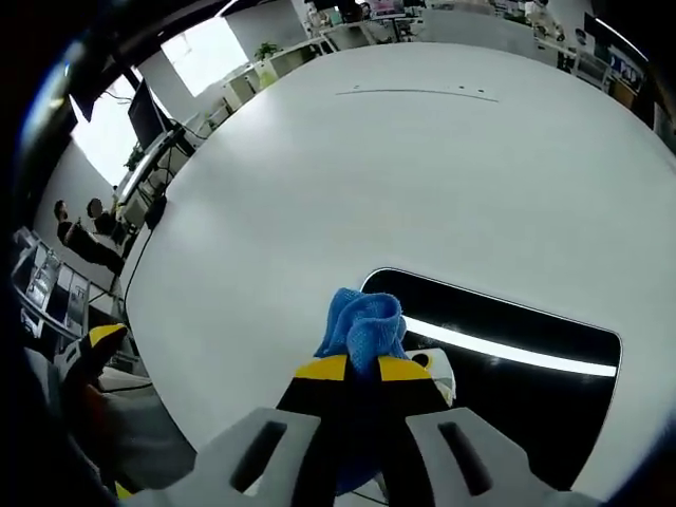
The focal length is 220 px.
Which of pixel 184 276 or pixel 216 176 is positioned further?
pixel 216 176

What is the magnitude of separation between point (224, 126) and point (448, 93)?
64.5 centimetres

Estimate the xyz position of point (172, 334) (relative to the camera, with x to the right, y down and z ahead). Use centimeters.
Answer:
(-22.1, 9.7, 20.0)

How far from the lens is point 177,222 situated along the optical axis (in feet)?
1.049

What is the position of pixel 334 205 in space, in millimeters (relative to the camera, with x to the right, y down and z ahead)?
(-14, -49, 208)

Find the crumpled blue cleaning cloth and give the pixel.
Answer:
(362, 322)

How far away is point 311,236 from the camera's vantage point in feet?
0.652

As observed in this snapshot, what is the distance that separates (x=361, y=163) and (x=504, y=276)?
180 mm

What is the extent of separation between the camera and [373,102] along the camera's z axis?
300 millimetres

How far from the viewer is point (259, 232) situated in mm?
223

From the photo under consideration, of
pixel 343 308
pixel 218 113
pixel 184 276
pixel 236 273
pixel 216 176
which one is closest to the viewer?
pixel 343 308

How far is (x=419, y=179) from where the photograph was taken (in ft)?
0.636

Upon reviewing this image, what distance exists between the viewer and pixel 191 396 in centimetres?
15.5

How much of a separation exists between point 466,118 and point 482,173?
11.7 centimetres

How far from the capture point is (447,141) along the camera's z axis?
210 mm

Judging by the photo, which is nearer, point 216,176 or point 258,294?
point 258,294

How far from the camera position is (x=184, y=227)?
0.299 meters

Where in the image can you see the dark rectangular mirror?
[529, 396]

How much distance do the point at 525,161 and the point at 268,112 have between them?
1.744 ft
